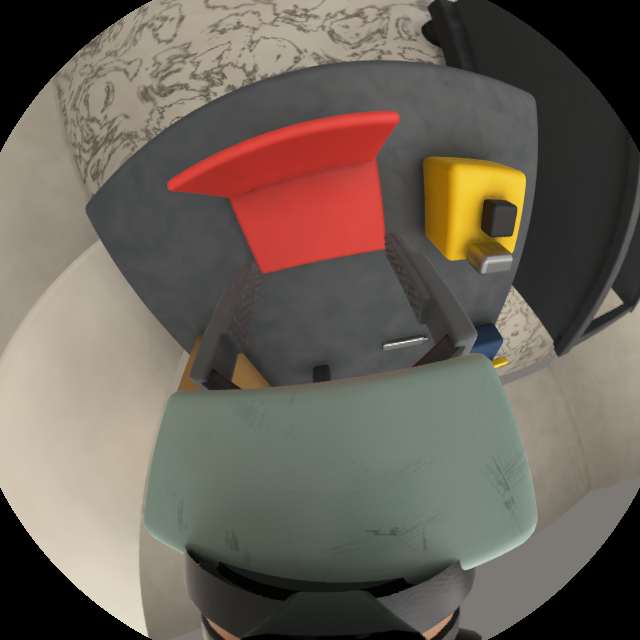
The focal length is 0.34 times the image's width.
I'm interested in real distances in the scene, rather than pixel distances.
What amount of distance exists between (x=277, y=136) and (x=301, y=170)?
69mm

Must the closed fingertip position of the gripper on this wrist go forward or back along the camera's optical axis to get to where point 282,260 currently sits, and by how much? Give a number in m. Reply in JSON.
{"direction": "forward", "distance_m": 0.092}

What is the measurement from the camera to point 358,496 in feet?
0.088

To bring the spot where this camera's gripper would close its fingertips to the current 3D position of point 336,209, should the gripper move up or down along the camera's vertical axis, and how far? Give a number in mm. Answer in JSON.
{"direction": "up", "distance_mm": 63}

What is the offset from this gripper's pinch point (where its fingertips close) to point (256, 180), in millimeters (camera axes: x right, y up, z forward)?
(-47, 65, 5)

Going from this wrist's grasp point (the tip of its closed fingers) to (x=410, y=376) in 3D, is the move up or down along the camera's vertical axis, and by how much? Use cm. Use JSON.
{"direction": "down", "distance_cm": 5.0}

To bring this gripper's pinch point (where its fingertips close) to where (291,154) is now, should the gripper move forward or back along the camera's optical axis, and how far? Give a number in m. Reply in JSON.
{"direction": "back", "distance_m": 0.030}

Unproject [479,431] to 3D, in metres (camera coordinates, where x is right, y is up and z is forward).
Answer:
(0.028, -0.020, 0.028)

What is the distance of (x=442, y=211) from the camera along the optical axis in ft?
0.487

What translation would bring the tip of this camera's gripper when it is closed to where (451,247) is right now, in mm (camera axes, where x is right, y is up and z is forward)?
(114, 24, 29)

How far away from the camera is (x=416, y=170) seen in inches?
6.28

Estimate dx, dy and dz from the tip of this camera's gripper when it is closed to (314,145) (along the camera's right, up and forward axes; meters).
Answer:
(-0.003, 0.056, -0.037)

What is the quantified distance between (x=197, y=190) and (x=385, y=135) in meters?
0.119

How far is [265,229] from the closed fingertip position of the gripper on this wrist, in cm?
9.8

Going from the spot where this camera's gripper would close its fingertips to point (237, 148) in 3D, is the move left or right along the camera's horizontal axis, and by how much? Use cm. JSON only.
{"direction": "left", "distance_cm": 4.0}

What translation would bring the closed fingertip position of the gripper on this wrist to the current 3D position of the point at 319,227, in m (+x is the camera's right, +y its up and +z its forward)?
(-0.001, 0.050, 0.066)

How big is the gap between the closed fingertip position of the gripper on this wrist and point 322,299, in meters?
0.147

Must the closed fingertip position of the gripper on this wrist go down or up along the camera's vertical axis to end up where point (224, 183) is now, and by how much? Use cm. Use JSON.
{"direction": "up", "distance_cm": 5.2}

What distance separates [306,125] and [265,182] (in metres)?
0.086

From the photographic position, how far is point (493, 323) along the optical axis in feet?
1.033
